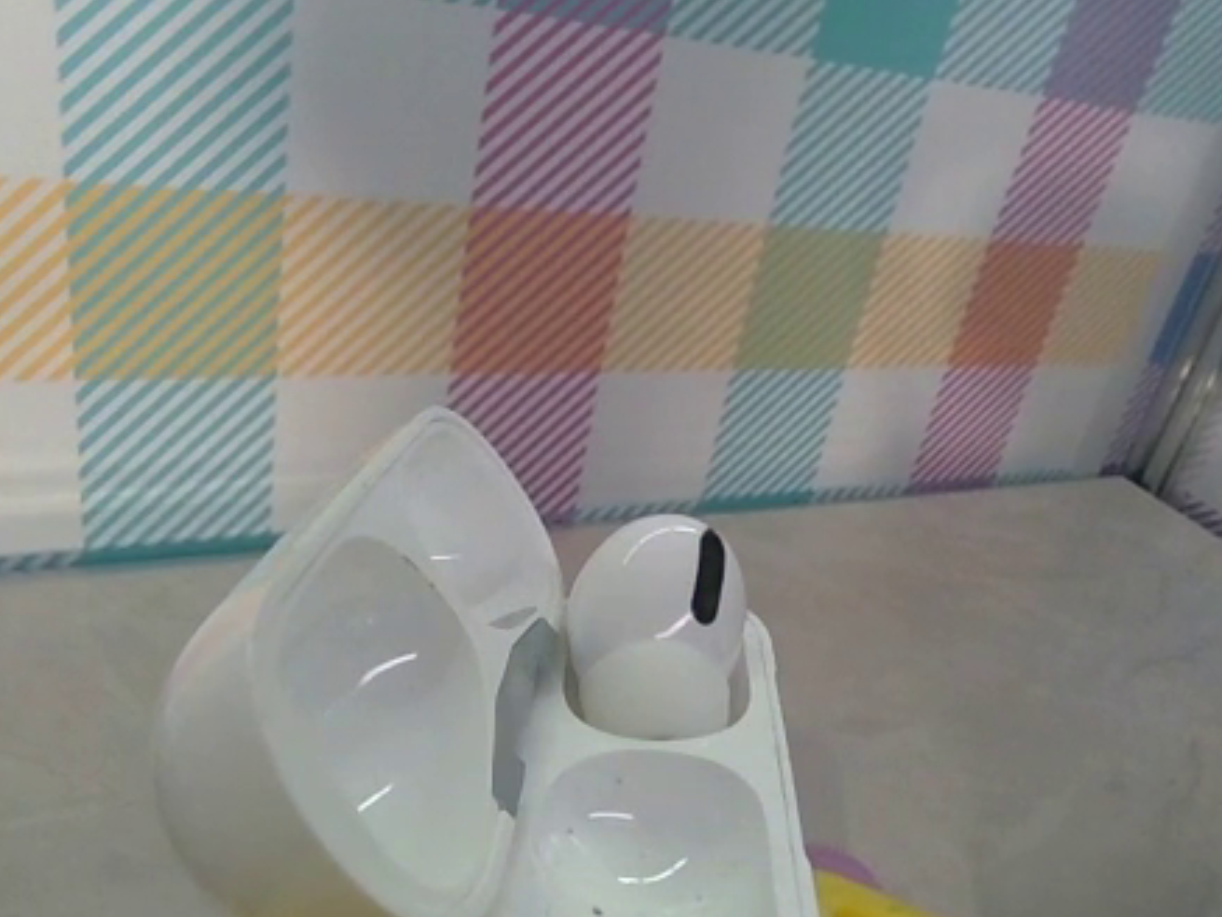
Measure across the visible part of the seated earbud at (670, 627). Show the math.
Real span ≈ 1.4 cm
Edge pixels: (570, 619), (742, 633)
Apparent span = sqrt((742 - 570)^2 + (633 - 619)^2) = 173 px
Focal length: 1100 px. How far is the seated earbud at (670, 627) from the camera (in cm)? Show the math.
Depth = focal length * real span / apparent span = 1100 * 1.4 / 173 = 8.9 cm
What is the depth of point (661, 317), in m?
0.610
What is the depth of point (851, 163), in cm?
61.7
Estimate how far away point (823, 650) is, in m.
0.560
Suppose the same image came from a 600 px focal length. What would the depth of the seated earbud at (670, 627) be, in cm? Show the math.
Depth = focal length * real span / apparent span = 600 * 1.4 / 173 = 4.9 cm
